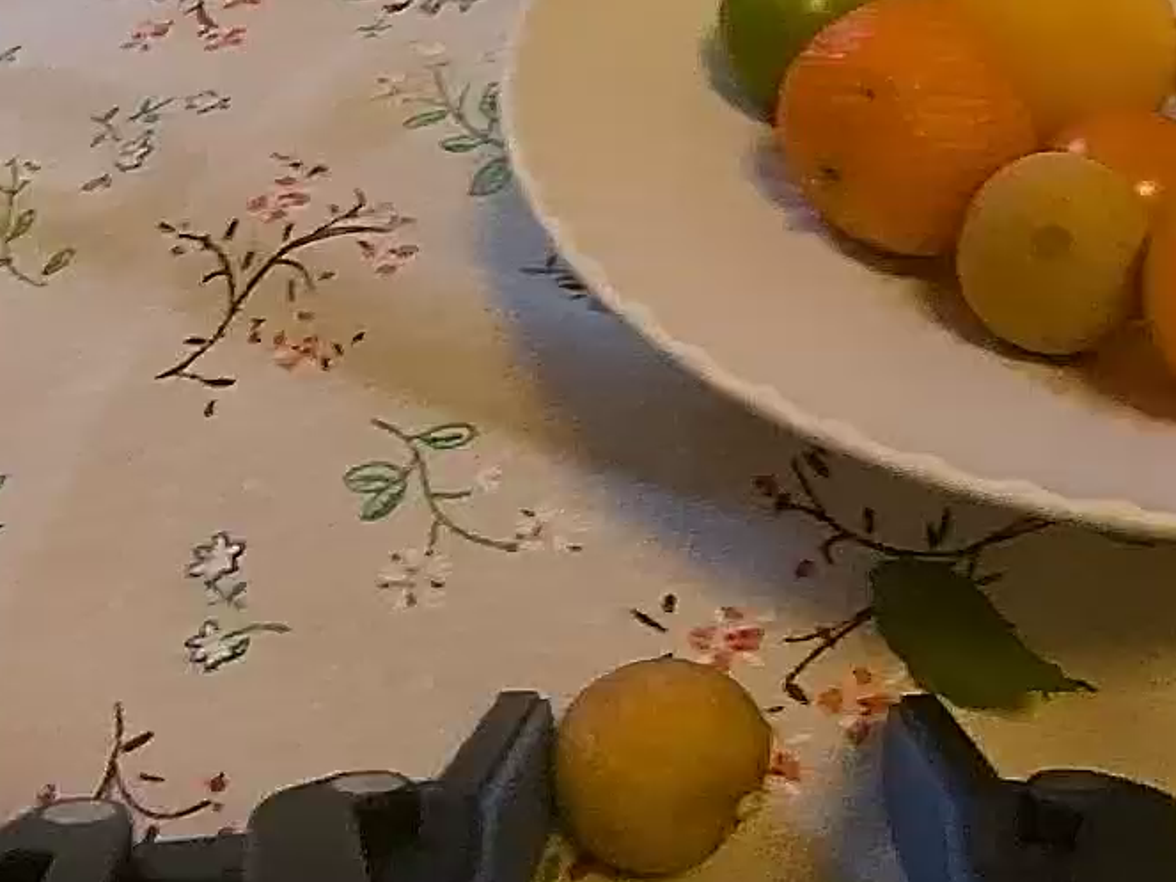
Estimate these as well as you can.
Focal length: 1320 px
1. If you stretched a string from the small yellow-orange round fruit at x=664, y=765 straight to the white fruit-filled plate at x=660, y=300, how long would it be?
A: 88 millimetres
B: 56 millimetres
B: 56 millimetres
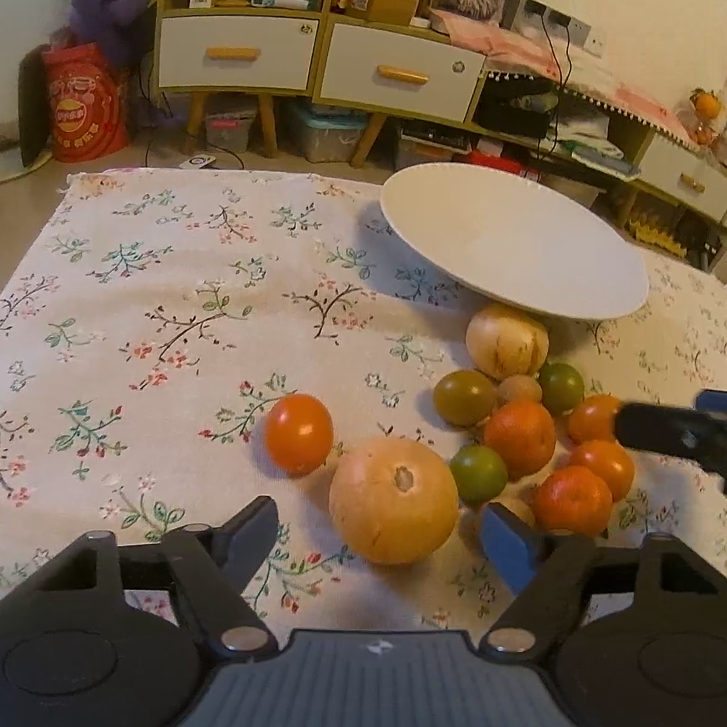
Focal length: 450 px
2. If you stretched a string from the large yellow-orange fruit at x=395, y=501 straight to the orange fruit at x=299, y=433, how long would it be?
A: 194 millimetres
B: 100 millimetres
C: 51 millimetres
C: 51 millimetres
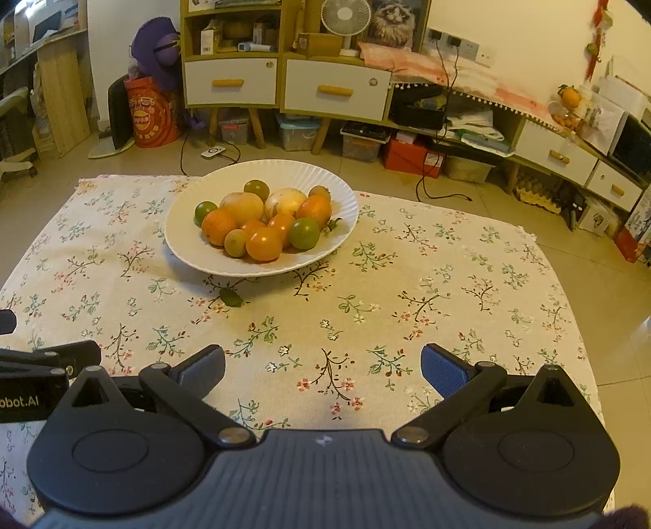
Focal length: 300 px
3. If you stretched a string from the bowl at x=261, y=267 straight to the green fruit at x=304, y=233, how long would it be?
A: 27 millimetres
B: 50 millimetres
B: 50 millimetres
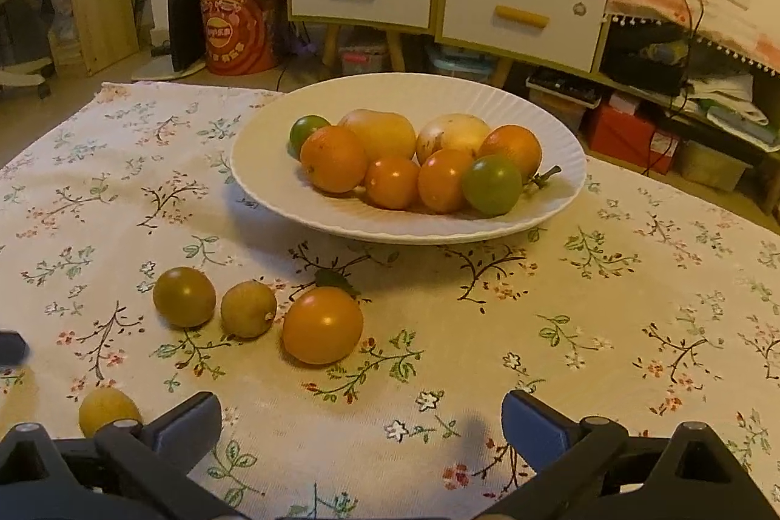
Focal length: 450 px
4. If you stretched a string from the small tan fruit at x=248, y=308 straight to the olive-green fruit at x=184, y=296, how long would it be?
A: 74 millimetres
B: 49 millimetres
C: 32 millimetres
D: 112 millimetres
C: 32 millimetres
